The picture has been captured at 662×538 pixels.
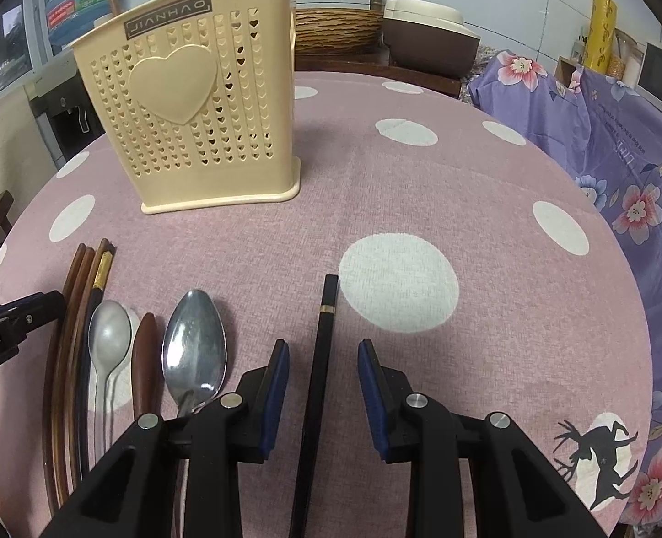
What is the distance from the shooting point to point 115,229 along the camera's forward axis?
0.184 metres

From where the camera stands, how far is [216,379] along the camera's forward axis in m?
0.113

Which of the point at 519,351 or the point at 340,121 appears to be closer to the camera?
the point at 519,351

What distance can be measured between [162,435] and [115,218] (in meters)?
0.218

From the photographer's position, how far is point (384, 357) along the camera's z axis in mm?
130

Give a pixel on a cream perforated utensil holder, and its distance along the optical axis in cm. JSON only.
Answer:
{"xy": [195, 114], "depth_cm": 13.6}

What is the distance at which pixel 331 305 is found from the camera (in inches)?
5.69

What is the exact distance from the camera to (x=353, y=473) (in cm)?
9.6

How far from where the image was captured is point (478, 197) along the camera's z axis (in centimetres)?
21.0

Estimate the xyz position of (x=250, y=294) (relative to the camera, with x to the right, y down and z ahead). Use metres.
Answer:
(-0.044, 0.014, 0.150)

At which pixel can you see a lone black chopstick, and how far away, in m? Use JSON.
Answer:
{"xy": [320, 361], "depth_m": 0.125}

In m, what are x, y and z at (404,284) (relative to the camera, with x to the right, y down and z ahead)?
(0.041, 0.009, 0.156)

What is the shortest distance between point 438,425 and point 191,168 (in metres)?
0.198

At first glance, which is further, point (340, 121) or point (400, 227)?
point (340, 121)

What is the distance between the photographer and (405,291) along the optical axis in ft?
0.501

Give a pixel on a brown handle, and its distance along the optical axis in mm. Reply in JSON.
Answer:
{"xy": [143, 361], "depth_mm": 110}

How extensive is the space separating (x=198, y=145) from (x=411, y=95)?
0.361 meters

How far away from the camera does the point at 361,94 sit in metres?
0.359

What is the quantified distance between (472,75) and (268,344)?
0.745m

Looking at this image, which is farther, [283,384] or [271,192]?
[271,192]
